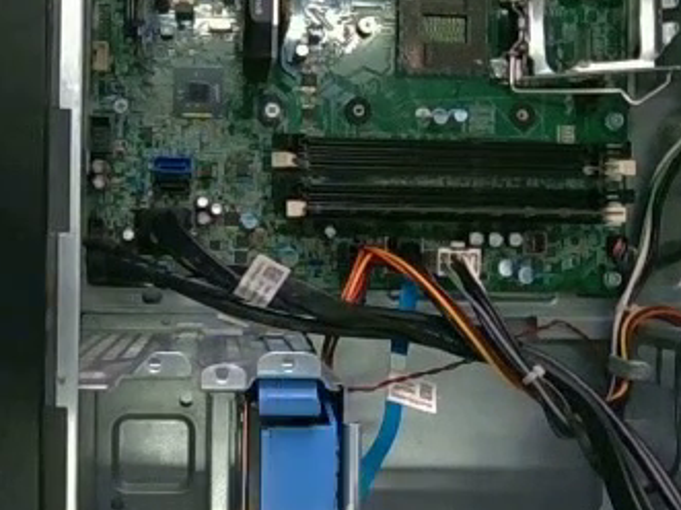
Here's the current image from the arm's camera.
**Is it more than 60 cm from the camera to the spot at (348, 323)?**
nope

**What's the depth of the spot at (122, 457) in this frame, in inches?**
roughly 14.5 in

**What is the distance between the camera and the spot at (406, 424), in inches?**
roughly 15.5 in

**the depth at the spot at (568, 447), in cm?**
roughly 40.5 cm

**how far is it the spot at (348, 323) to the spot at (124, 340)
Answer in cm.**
roughly 8.9 cm

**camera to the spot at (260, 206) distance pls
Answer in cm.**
roughly 36.3 cm

